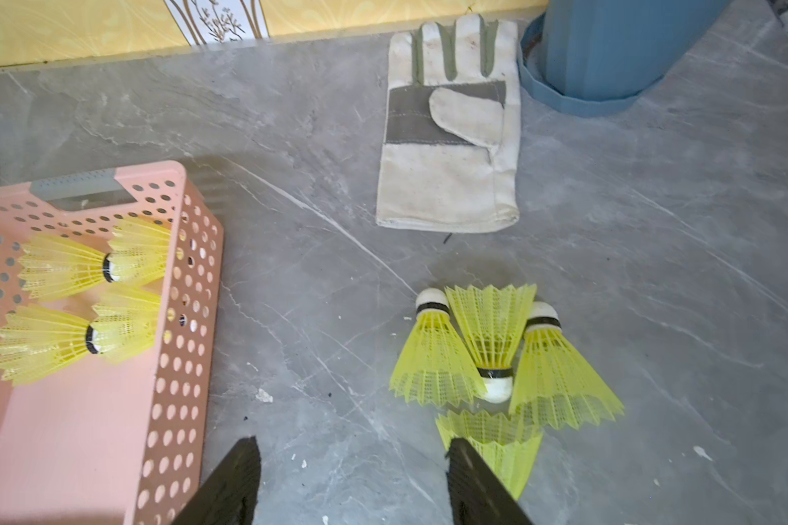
Which side of the image, right or left, is nearer to the pink storage box at (55, 469)?
[A] left
[B] right
-> [A]
With pixel columns counted from the left edge, is the centre column minus the pink storage box at (55, 469)'s column positive or negative?
[A] negative
[B] positive
-> [B]
